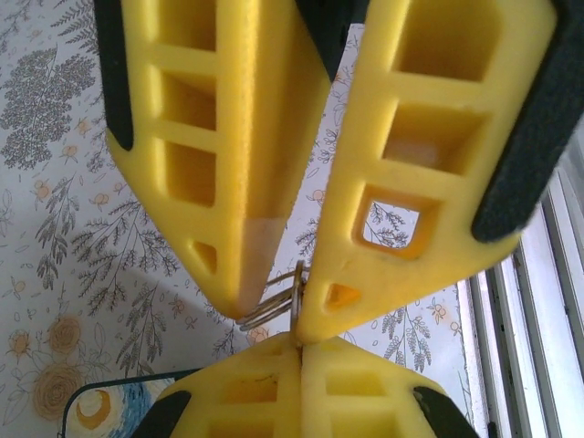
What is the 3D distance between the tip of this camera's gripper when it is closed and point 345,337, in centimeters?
18.2

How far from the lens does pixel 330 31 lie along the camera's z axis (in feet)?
0.273

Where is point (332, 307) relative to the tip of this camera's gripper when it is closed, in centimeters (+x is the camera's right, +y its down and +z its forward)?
(0.5, -1.9, -3.4)

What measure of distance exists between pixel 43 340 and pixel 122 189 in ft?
0.464

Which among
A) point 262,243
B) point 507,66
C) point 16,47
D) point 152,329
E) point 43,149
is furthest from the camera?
point 16,47

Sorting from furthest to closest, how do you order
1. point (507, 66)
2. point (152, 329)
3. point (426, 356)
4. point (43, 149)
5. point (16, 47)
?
point (16, 47), point (43, 149), point (152, 329), point (426, 356), point (507, 66)

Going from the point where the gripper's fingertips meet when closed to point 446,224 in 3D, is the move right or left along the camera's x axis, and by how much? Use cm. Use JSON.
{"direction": "right", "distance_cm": 1.8}

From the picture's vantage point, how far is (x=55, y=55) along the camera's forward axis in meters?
0.398

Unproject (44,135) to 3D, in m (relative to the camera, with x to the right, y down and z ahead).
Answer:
(-0.257, -0.086, 0.360)

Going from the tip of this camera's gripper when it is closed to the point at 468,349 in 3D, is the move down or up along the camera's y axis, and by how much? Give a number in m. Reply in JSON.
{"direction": "down", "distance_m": 0.058}

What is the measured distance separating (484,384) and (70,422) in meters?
0.260

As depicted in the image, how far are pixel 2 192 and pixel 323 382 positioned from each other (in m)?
0.404

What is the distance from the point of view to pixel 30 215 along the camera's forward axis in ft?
1.081

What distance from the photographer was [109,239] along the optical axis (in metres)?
0.313

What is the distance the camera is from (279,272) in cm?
28.7

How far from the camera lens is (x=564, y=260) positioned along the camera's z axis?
268mm

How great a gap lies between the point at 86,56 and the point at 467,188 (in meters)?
0.466

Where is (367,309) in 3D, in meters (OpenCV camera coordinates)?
(0.012, 0.014, 0.057)

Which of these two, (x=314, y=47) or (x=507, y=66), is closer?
(x=507, y=66)

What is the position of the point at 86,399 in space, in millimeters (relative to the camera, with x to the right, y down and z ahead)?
(-117, 100, 197)

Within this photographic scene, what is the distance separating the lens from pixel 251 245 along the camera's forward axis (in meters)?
0.065

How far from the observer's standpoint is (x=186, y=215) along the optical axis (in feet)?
0.199

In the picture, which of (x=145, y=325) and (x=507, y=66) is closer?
(x=507, y=66)

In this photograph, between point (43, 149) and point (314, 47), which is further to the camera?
point (43, 149)

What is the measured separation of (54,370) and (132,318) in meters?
0.072

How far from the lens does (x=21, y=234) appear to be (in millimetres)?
324

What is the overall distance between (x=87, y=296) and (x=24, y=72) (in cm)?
27.9
